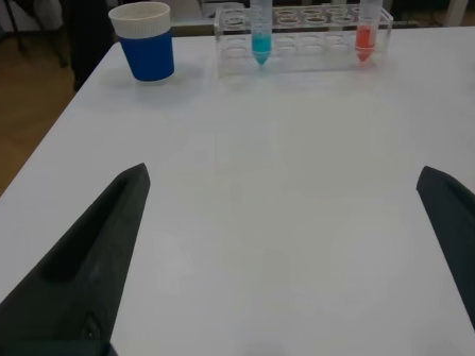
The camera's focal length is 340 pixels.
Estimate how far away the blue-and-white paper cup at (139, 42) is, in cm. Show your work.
True span ≈ 6.4 cm
Edges: (121, 44), (171, 39)
Span in the image = √((171 − 121)² + (44 − 39)²) = 50 px
Distance = focal length × true span ÷ span in the image = 340 × 6.4 ÷ 50 = 43.5 cm
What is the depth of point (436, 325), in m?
0.23
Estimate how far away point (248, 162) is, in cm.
35.6
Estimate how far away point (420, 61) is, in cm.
52.0
